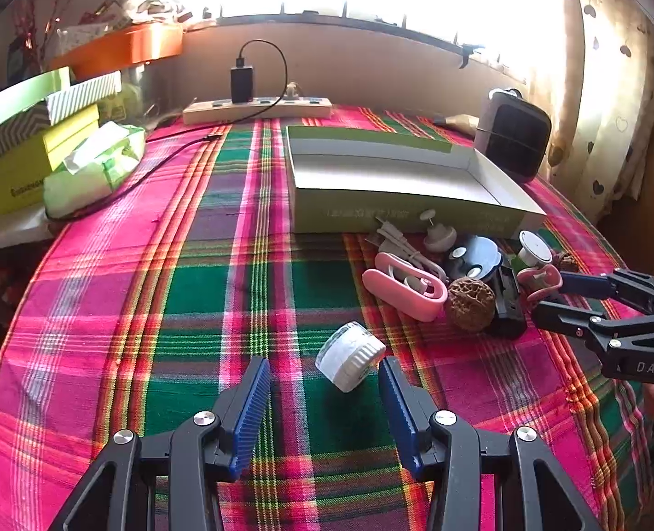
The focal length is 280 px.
Q1. Compute the depth of the surface at (541, 323) in camera coordinates. Report lengths in cm. Just the number.
A1. 14.4

Q2. Give the 3D distance separating the surface at (447, 390) and the surface at (430, 239). Report lengths in cm. Just the number.
A2. 10.8

Q3. Which object, the surface at (355, 501) or the surface at (414, 350), has more distance to the camera?
A3. surface at (414, 350)

Q4. distance camera the surface at (447, 390)
Report lengths in cm. Just the number.
A4. 12.2

Q5. In this photo, does the surface at (178, 383) lie less than 18 cm from the point the shot was taken from?
A5. Yes.

Q6. Which is the closer of the two, the surface at (494, 158) or the surface at (430, 239)?
A6. surface at (430, 239)

Q7. What's the as-the-crow-flies distance from the surface at (178, 383) to the surface at (355, 501) in cm? Just the number.
A7. 9.5

